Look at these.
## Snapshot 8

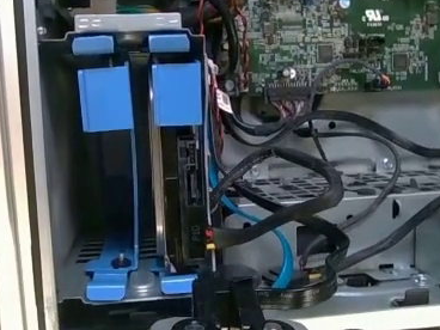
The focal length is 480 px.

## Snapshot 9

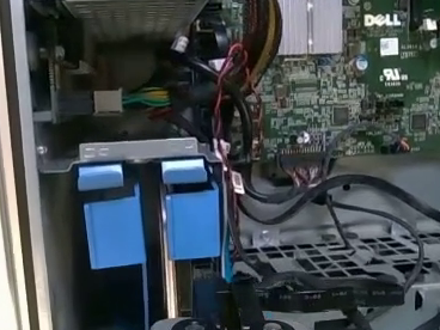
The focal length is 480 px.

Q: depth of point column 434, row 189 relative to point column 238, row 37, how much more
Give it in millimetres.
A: 60 millimetres.
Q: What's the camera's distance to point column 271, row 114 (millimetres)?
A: Depth: 325 millimetres.
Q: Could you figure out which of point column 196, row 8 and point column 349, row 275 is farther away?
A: Point column 349, row 275, it's more distant.
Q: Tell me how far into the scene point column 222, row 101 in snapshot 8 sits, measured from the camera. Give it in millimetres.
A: 295 millimetres.
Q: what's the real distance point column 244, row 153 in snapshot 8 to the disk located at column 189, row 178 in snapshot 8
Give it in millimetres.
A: Looks like 154 millimetres.
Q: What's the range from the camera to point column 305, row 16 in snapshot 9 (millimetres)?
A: Point column 305, row 16 in snapshot 9 sits about 313 millimetres away.
